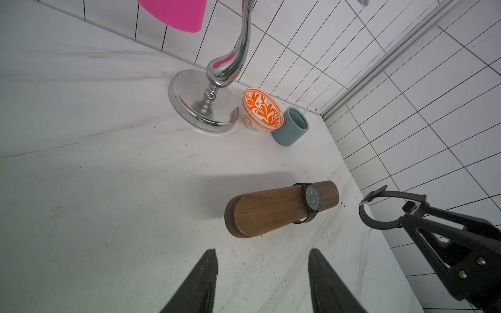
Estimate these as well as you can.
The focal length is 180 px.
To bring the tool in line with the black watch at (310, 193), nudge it right.
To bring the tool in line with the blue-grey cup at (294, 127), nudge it right.
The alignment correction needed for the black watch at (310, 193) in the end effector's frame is 8.6 centimetres to the right and 9.6 centimetres down.
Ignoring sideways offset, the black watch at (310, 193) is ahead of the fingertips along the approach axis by 17.5 centimetres.
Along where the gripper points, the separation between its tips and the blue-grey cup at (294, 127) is 35.1 centimetres.
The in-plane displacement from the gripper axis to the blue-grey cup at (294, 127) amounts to 8.8 centimetres to the right and 4.5 centimetres down.
